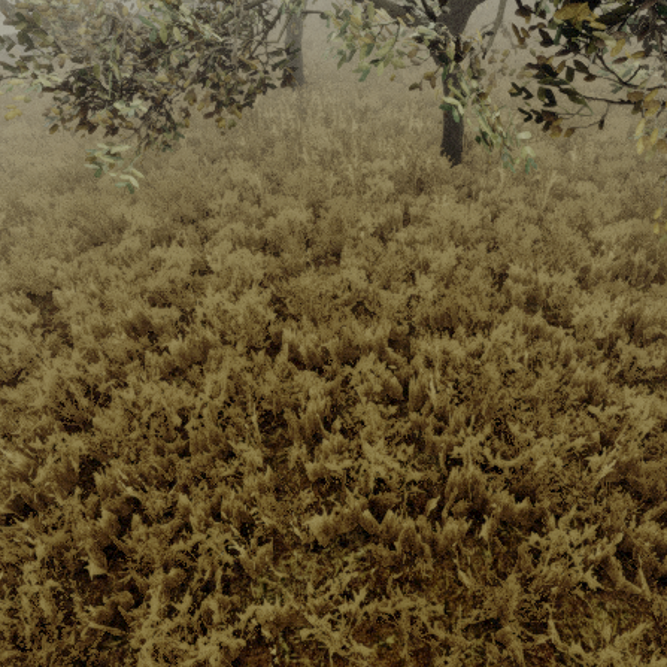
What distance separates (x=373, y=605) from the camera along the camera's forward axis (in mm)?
3216

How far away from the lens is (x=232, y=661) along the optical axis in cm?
319

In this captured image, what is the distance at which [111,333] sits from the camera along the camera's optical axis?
549cm

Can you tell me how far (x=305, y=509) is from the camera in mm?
3929

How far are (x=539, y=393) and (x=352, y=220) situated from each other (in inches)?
139

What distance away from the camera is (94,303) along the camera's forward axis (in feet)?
18.7

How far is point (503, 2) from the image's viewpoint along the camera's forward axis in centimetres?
566

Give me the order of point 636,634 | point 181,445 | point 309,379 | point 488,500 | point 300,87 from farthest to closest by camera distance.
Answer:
point 300,87 → point 309,379 → point 181,445 → point 488,500 → point 636,634

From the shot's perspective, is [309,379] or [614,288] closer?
[309,379]

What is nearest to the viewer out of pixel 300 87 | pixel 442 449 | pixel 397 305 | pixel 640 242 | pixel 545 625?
pixel 545 625

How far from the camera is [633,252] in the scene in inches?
227

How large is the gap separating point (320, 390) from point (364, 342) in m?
0.74

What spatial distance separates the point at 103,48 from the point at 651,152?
6580 mm

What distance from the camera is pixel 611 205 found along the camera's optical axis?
6382 mm

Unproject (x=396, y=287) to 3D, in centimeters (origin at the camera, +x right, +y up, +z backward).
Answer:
(77, 57, -575)

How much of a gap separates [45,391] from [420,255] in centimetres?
426

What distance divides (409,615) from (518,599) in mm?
742

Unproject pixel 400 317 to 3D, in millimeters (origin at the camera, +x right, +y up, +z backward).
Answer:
(748, 192, -5214)

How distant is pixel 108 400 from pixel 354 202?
3.96 meters

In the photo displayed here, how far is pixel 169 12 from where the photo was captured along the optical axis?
185 inches

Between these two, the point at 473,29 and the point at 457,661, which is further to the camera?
the point at 473,29

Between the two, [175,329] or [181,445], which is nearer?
[181,445]

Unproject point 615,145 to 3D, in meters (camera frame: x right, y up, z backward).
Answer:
(5.30, 3.54, -8.55)
